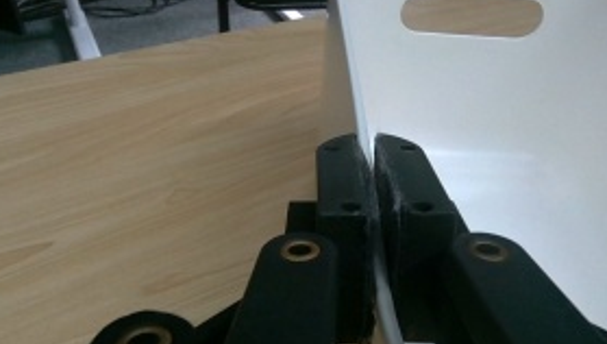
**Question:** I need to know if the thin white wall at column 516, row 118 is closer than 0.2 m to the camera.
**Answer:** No

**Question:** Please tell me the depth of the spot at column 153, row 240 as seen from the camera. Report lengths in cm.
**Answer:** 26.6 cm, roughly.

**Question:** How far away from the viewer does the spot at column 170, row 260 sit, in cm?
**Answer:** It's about 25.6 cm away.

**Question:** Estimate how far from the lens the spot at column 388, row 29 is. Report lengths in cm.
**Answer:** That's 26.8 cm.

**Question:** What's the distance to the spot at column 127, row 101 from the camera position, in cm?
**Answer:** Somewhere near 36.4 cm.

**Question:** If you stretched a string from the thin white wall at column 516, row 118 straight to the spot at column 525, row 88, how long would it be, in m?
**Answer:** I get 0.022 m.

